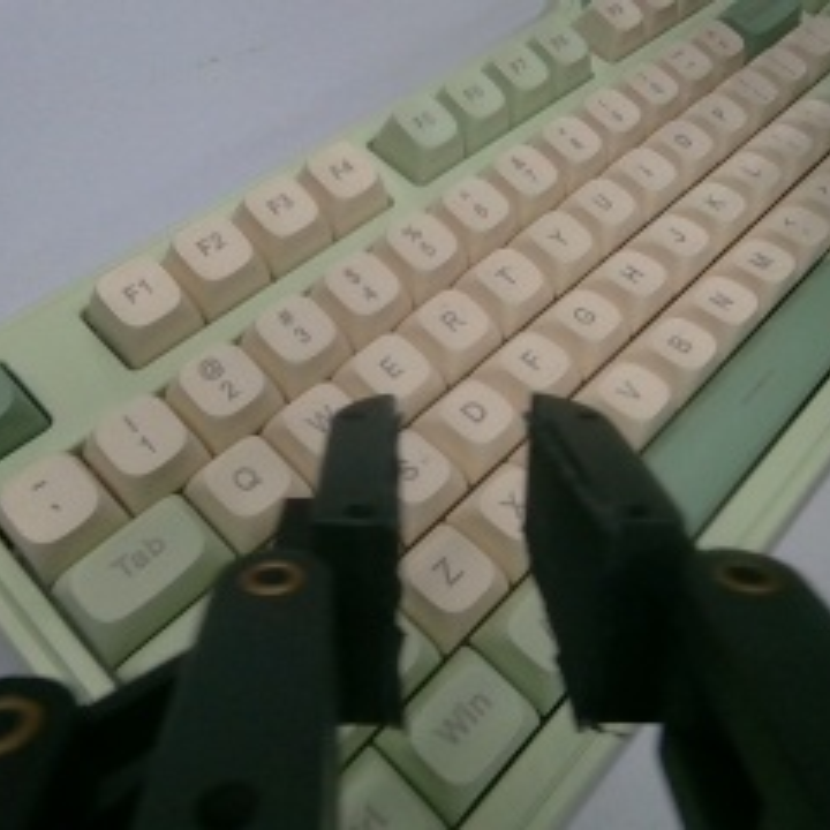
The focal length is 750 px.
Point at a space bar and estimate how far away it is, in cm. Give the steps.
Location: (727, 423)
Edge pixels: (736, 354), (801, 406)
Span in pixels = √((801 - 736)² + (406 - 354)²) = 83 px
Real span ≈ 1.7 cm
Distance = focal length · real span / span in pixels = 750 · 1.7 / 83 = 15.4 cm
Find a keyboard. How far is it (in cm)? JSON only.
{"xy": [662, 226], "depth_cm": 18.5}
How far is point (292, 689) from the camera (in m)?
0.059
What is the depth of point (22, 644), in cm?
12.5
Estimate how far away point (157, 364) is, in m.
0.154
